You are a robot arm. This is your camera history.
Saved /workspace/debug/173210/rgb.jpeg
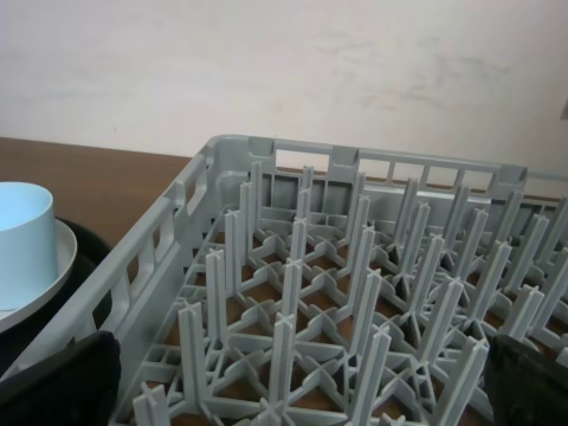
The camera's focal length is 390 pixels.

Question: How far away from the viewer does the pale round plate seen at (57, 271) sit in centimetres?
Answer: 33.8 cm

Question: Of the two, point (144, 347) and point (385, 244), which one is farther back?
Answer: Point (385, 244)

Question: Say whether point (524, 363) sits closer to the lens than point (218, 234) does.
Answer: Yes

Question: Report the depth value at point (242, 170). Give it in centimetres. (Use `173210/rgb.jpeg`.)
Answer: 45.5 cm

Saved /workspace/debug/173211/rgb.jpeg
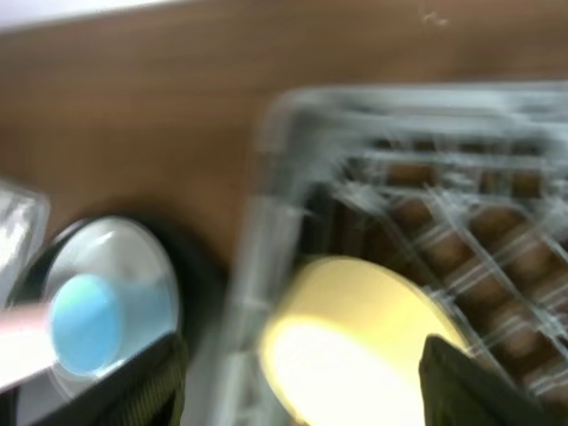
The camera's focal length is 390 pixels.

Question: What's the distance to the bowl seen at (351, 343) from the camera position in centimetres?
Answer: 18.3 cm

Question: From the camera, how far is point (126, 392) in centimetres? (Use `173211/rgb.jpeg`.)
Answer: 6.7 cm

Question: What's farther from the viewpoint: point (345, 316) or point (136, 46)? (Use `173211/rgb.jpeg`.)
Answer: Point (136, 46)

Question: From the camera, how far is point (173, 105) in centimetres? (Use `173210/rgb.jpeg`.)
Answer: 60.7 cm

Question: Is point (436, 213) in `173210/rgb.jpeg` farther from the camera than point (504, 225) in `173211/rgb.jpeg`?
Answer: Yes

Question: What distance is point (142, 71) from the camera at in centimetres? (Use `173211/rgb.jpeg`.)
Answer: 46.4 cm

